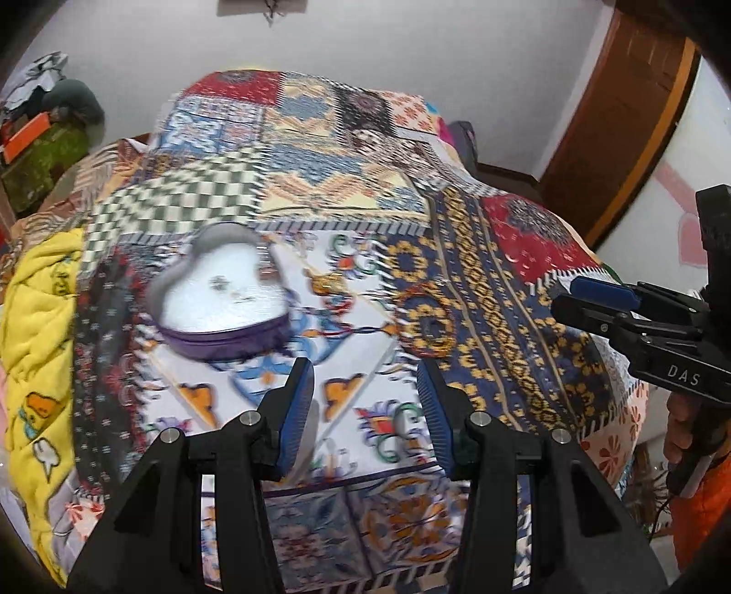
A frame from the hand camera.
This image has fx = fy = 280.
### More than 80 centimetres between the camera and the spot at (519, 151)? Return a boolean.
true

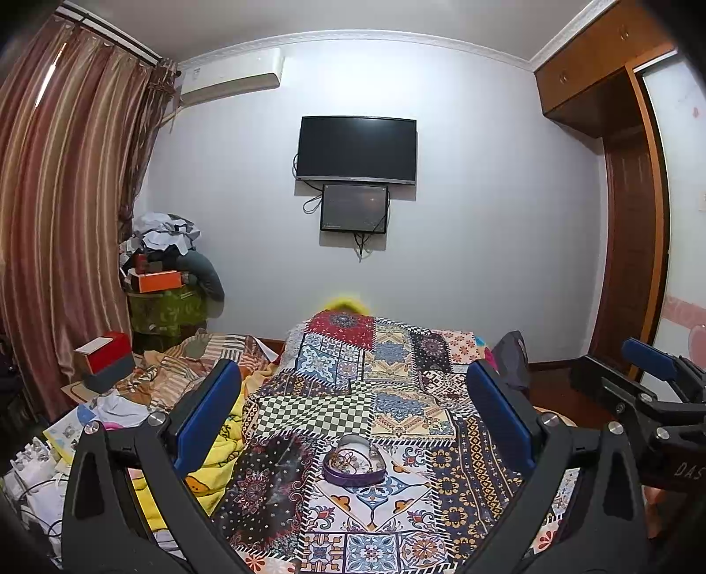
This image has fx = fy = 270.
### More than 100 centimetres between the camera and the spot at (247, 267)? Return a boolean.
true

